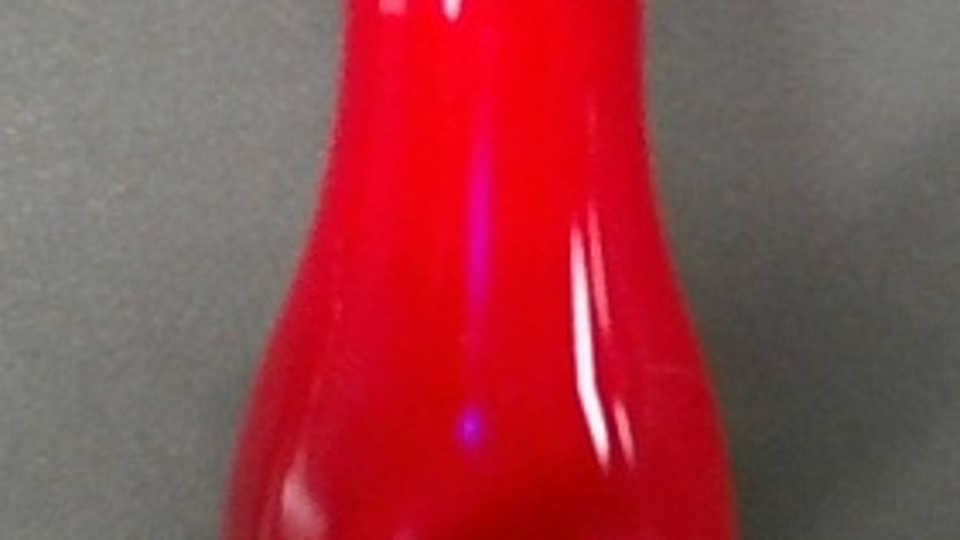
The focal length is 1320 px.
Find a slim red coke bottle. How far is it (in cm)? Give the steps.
Position in the image: (480, 521)
Endpoints: (271, 345), (695, 345)
Apparent span = 695 - 271 = 424 px
Real span ~ 4.0 cm
Depth = focal length * real span / apparent span = 1320 * 4.0 / 424 = 12.5 cm
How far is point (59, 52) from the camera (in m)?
0.148
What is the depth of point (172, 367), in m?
0.155
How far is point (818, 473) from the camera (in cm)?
15.7
